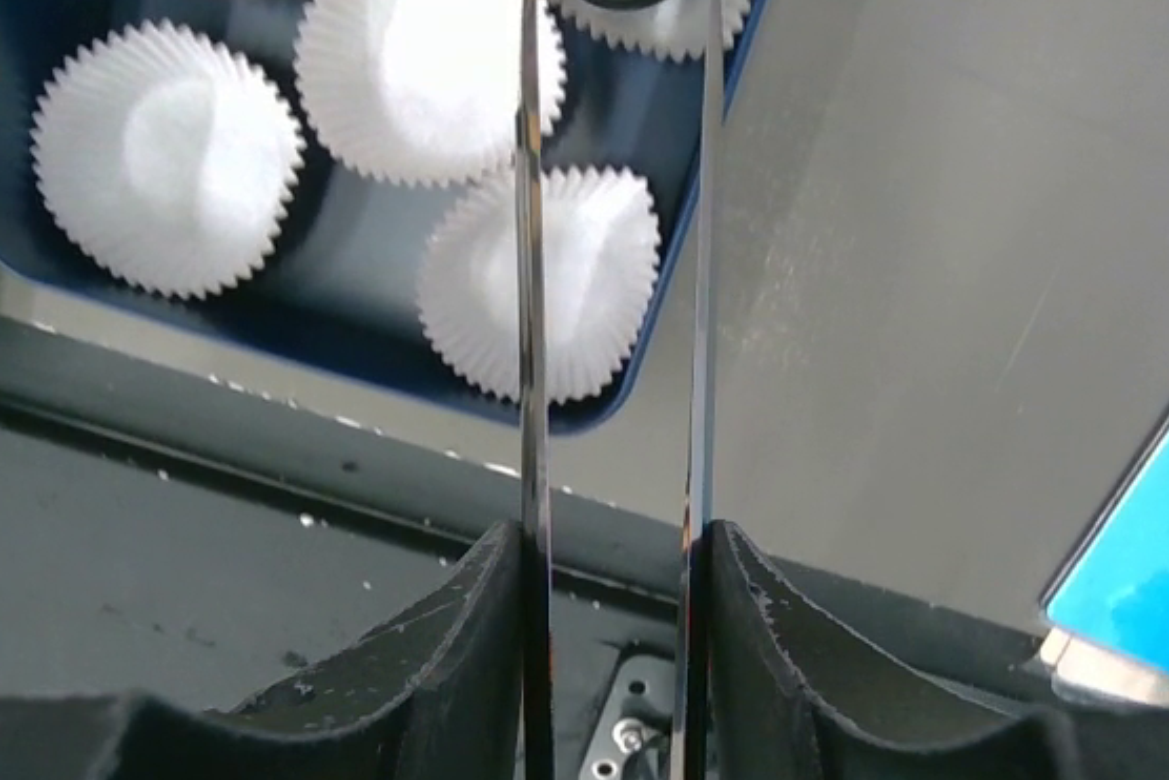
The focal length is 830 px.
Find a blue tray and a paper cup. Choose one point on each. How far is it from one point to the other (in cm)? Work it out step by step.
Blue tray: pixel (331, 308), depth ≈ 28.0 cm
Paper cup: pixel (167, 139), depth ≈ 26.0 cm
Gap in the image plane ≈ 6.9 cm
Depth gap = 28.0 - 26.0 = 2.0 cm
Straight-line distance = √(gap in the image plane² + depth gap²) = √(6.9² + 2.0²) = 7.2 cm
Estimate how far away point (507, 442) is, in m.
0.299
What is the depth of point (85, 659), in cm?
31.4
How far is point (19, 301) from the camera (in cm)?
27.7
